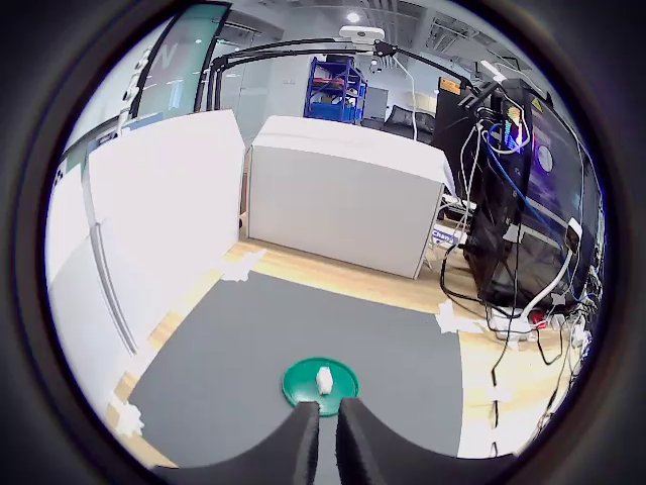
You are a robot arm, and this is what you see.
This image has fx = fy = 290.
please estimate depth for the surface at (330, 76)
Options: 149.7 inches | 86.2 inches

149.7 inches

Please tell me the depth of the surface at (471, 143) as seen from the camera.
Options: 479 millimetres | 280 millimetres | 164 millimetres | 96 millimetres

479 millimetres

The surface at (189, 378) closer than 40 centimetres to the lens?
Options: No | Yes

Yes

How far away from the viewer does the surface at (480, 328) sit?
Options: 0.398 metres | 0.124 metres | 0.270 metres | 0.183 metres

0.398 metres

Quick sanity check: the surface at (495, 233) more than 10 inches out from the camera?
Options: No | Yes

Yes

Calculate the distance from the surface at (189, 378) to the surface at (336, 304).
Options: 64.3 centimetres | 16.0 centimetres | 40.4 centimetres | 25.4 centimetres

25.4 centimetres

